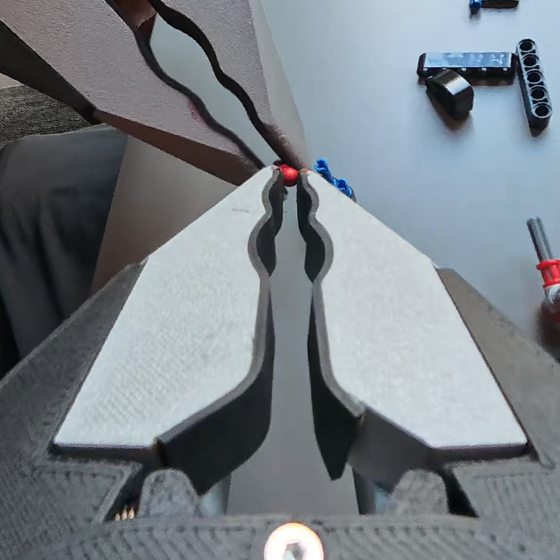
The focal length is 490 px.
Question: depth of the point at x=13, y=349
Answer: 0.354 m

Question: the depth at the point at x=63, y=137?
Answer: 0.425 m

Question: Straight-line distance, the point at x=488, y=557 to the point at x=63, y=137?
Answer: 0.458 m

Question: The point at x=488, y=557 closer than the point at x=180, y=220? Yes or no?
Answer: yes

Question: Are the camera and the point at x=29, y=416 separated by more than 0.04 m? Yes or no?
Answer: yes

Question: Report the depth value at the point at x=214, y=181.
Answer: 0.222 m

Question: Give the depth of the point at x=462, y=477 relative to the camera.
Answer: 0.064 m

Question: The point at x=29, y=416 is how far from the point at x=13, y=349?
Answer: 0.322 m

